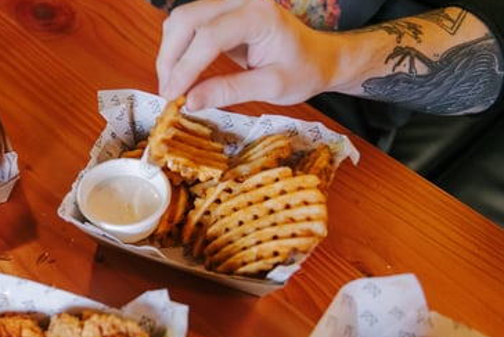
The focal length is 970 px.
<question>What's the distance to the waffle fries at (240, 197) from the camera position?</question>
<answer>~24.5 inches</answer>
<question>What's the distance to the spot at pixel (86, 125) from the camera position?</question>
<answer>~28.3 inches</answer>
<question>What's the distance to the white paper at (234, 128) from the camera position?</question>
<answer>~27.1 inches</answer>
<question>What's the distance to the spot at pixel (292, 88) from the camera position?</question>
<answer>~26.4 inches</answer>
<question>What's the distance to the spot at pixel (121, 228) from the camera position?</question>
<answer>~24.2 inches</answer>
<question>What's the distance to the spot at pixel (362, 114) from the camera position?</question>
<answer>~33.9 inches</answer>
